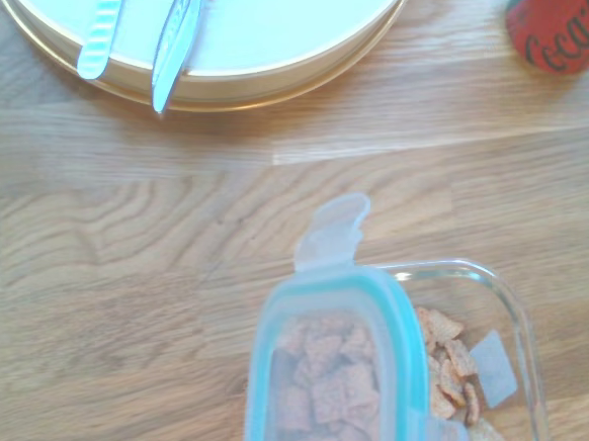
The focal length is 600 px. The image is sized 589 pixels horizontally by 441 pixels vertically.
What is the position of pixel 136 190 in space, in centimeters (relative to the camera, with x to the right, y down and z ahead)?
(-8.8, -1.7, 34.0)

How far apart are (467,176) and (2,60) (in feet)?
0.904

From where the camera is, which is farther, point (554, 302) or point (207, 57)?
point (554, 302)

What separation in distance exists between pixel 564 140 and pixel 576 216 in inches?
1.88

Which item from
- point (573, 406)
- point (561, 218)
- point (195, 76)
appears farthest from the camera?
point (561, 218)

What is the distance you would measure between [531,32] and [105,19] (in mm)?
239

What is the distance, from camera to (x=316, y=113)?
360mm

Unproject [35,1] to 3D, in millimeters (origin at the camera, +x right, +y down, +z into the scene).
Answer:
(-132, -112, 315)

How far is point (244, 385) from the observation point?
322mm

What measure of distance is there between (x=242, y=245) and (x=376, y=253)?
0.076 m

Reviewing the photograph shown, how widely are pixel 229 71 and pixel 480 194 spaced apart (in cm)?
16.2

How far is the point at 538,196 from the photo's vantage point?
1.181 feet

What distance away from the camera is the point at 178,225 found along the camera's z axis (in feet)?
1.109

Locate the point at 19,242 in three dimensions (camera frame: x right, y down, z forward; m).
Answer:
(-0.147, 0.012, 0.329)

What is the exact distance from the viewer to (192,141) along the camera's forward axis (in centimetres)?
34.9

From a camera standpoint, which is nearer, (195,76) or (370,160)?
(195,76)

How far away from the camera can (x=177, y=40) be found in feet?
0.996

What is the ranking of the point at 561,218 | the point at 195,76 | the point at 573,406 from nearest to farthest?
the point at 195,76, the point at 573,406, the point at 561,218

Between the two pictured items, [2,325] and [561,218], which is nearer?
[2,325]

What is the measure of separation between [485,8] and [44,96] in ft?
0.890

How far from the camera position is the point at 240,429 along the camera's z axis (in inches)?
12.50

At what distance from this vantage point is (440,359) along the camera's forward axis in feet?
1.036

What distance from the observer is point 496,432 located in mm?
303
